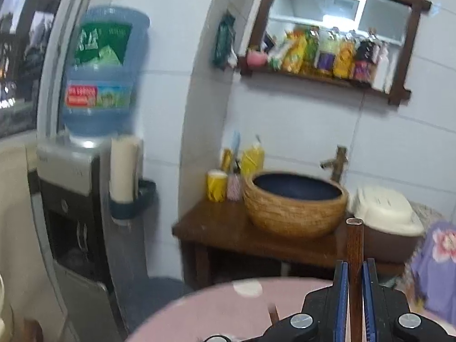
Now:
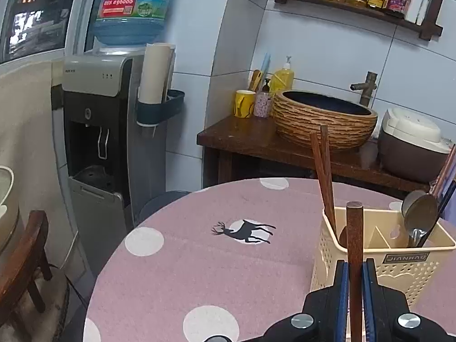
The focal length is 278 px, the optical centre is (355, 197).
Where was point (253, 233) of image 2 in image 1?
out of view
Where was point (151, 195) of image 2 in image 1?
[134, 281]
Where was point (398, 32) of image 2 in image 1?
[366, 100]
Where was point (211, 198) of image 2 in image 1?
[189, 311]
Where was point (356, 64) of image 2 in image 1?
[325, 137]
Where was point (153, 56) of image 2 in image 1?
[120, 153]
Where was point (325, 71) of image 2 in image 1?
[295, 147]
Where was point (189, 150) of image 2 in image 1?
[166, 237]
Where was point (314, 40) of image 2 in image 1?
[282, 115]
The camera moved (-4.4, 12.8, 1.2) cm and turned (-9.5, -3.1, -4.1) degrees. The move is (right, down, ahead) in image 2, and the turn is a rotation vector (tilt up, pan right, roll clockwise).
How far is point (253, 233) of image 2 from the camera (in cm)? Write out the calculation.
Match in image 1: out of view, so can't triangulate
Depth by eye ≈ 45.2 cm
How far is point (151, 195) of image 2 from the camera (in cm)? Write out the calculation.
Match in image 1: (134, 281)
Lens distortion: too large to triangulate
Depth by eye ≈ 81.6 cm
